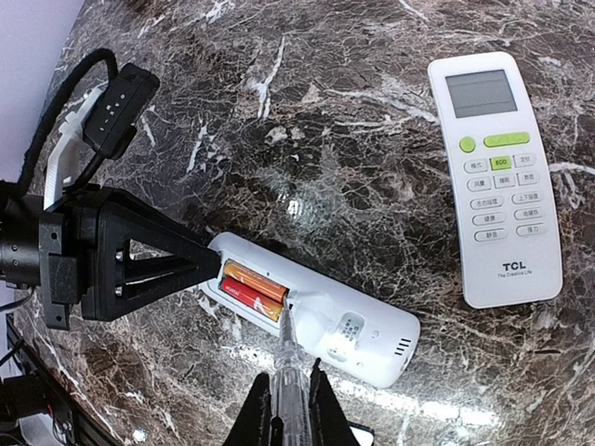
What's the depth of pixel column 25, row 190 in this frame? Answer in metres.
0.127 metres
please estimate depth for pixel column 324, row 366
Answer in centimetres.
18.0 centimetres
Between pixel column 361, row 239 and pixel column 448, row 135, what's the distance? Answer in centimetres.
7.6 centimetres
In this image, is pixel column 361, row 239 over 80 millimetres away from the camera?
Yes
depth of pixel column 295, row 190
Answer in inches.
7.9 inches
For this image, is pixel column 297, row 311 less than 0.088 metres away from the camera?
No
